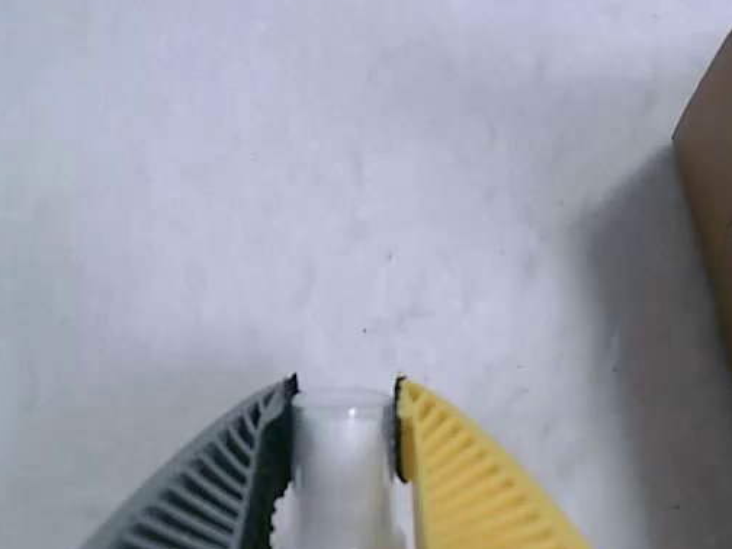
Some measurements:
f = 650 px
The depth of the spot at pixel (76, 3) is 25.3 centimetres.
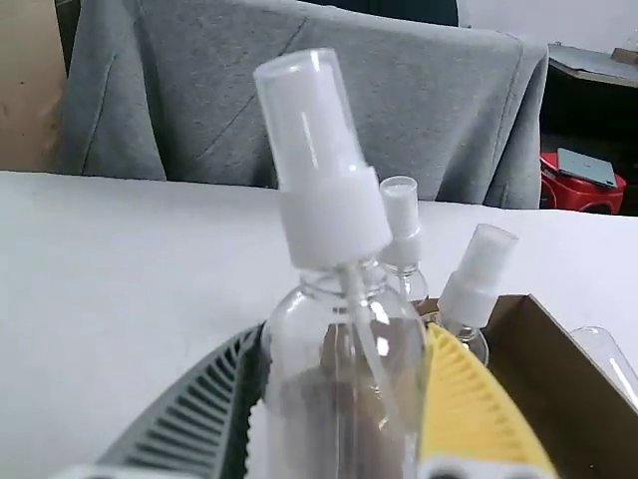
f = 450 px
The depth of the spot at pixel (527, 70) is 52.0 centimetres.
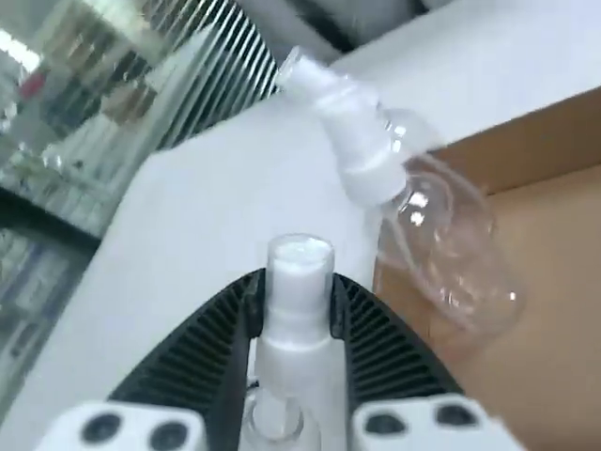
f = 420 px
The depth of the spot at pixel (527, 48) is 32.0 centimetres.
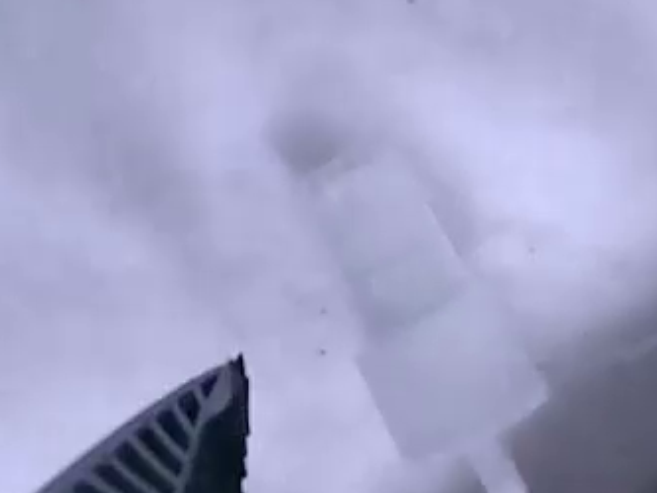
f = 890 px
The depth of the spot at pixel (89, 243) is 14.4 centimetres.
